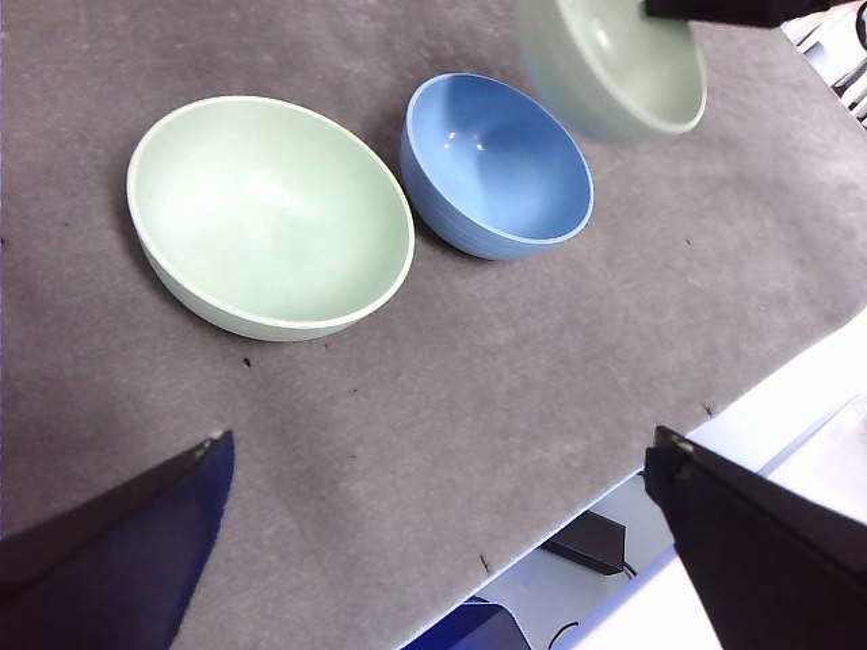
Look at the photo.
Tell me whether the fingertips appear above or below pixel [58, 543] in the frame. Above.
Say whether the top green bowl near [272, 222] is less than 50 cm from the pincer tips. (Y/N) Y.
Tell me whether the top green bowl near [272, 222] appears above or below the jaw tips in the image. Above.
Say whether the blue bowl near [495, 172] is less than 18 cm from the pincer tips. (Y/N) N.
